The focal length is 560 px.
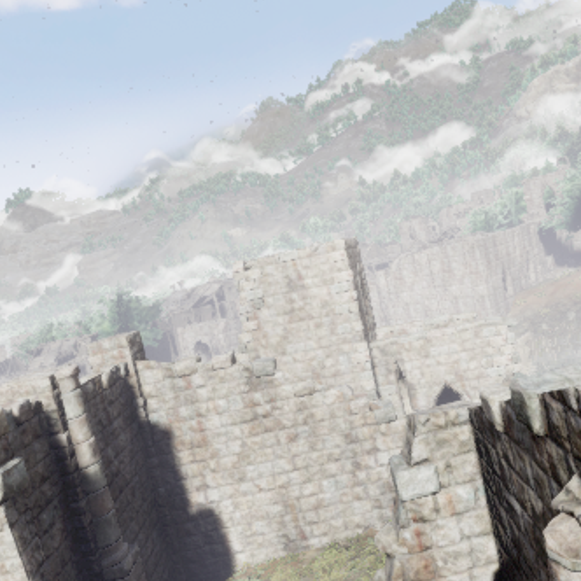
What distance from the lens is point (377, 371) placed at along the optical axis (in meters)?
23.7

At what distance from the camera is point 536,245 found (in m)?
57.9

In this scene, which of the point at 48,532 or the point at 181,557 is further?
the point at 181,557

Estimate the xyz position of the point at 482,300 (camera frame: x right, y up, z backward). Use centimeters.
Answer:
(1663, -94, -4704)

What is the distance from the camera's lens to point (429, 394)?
23295 mm

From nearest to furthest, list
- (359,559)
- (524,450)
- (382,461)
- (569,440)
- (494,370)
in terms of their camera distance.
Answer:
(569,440) → (524,450) → (359,559) → (382,461) → (494,370)

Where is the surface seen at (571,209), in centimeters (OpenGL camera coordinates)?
(2974, 845, -5699)

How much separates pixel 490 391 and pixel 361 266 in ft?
66.8

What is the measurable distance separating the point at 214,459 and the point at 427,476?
11.1 m

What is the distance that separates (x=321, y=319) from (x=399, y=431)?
6.25 m

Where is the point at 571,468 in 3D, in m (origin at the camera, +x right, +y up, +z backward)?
(2.55, -1.62, -4.85)

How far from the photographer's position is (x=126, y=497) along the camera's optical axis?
53.8ft

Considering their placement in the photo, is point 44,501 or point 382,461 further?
point 382,461

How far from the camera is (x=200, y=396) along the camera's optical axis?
1844 cm

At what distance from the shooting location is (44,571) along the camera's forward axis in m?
9.91

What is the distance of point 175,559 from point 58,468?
7.16m

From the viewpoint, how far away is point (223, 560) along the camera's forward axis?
737 inches

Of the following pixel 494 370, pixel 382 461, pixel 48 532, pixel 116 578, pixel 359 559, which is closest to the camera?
pixel 48 532

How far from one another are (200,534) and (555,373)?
15.9 meters

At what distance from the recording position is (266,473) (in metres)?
18.4

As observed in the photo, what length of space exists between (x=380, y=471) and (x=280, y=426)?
3.64 metres

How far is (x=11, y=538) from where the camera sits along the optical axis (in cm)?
933

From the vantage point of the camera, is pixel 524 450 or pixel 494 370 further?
pixel 494 370
